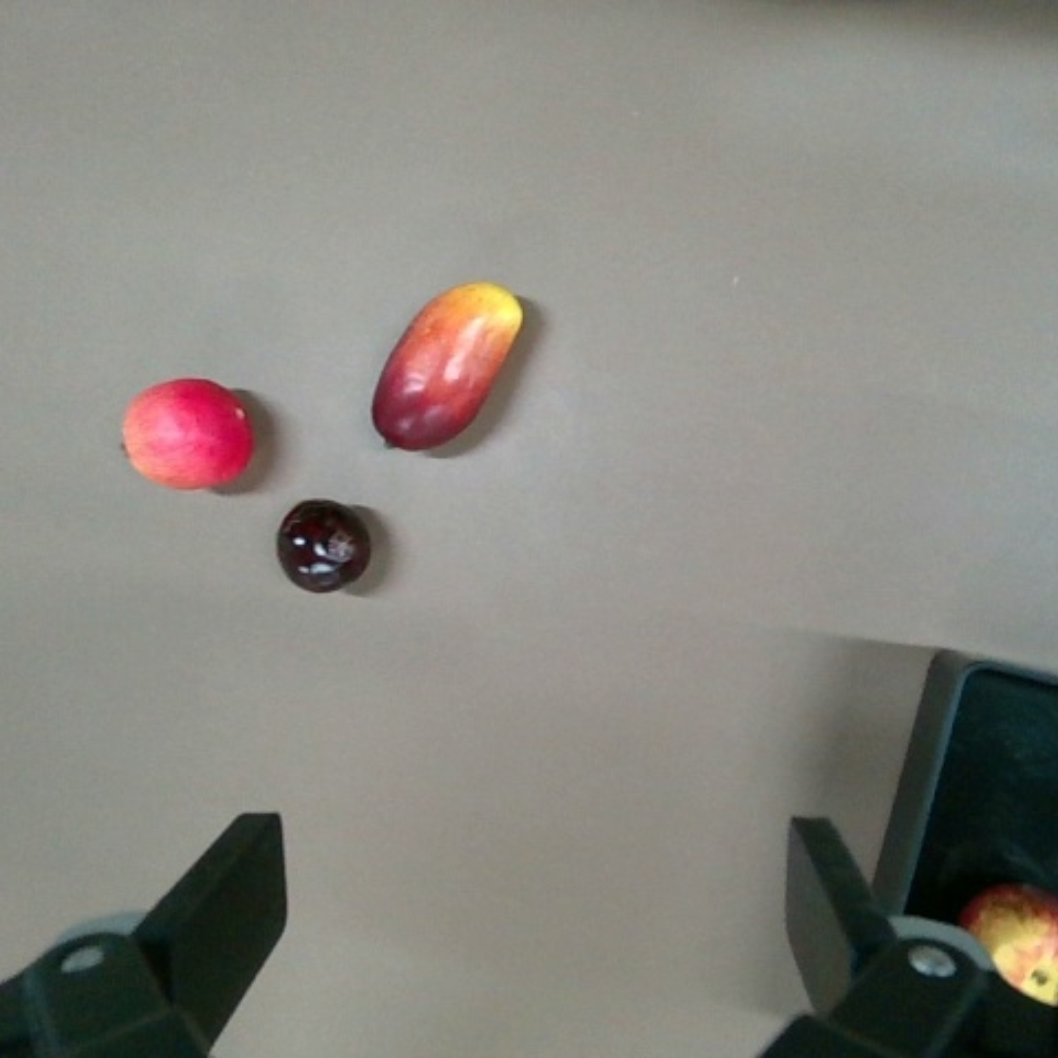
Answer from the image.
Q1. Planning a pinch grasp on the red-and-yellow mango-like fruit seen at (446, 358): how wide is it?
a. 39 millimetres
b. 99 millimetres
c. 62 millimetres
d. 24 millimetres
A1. c

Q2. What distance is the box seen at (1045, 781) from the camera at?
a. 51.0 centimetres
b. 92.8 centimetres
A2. a

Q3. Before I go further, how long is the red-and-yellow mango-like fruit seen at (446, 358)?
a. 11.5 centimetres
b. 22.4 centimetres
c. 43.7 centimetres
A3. a

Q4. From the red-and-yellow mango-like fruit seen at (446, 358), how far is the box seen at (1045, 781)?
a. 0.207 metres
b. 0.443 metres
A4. b

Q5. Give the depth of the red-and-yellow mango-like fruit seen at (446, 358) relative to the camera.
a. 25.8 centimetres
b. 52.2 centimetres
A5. b

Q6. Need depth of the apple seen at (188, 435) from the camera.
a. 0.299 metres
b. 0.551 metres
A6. b

